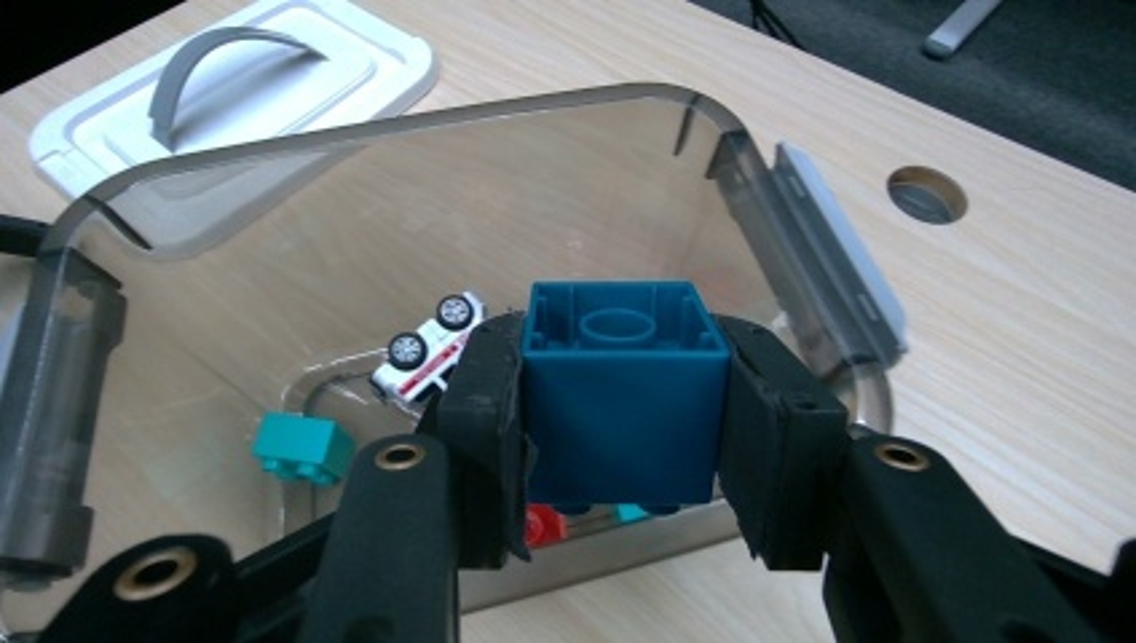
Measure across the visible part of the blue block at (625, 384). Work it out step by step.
Physical size ≈ 3.9 cm
Endpoints: (625, 282), (625, 502)
Apparent size = 502 − 282 = 220 px
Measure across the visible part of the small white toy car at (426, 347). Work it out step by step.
Physical size ≈ 5.3 cm
Endpoints: (397, 398), (456, 296)
Apparent size = √((456 − 397)² + (398 − 296)²) = 118 px
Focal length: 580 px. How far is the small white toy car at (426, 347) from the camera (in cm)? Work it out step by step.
Depth = focal length × physical size ÷ apparent size = 580 × 5.3 ÷ 118 = 26.1 cm
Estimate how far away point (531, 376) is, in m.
0.088
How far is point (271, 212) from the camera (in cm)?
22.6
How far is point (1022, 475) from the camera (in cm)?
27.9
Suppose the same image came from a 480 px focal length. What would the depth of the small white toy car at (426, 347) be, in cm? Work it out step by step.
Depth = focal length × physical size ÷ apparent size = 480 × 5.3 ÷ 118 = 21.6 cm
